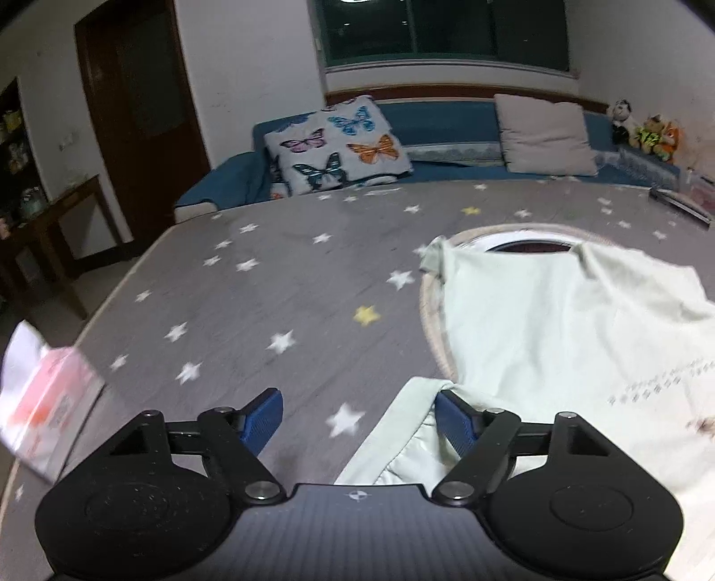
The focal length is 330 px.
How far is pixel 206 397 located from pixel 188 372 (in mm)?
41

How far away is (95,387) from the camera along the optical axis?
0.237 meters

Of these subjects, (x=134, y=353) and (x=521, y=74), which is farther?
(x=521, y=74)

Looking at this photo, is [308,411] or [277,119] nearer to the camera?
[308,411]

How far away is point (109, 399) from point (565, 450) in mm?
357

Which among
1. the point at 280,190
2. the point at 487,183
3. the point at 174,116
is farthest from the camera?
the point at 174,116

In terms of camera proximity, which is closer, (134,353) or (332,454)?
(332,454)

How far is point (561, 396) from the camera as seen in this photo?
0.207 metres

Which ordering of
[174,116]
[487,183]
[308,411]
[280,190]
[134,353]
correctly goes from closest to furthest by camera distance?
[308,411], [134,353], [487,183], [280,190], [174,116]

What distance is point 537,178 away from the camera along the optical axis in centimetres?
147.6

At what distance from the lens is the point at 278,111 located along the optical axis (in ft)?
5.443

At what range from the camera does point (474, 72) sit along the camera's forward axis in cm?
188.6

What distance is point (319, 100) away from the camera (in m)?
1.645

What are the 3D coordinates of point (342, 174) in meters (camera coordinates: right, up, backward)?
(-0.081, 0.623, -1.415)

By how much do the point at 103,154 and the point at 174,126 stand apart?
691mm

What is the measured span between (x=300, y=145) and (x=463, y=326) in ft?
4.779

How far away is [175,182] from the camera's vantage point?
192.2 centimetres

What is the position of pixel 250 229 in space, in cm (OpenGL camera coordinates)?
(-17.3, 12.8, -48.8)

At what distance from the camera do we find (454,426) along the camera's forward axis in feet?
0.375

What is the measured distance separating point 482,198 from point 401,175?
113.1 cm

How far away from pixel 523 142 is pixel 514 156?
10.4cm

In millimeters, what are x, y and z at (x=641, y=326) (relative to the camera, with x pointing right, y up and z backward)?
(280, -15, -238)

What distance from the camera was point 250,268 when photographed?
393mm
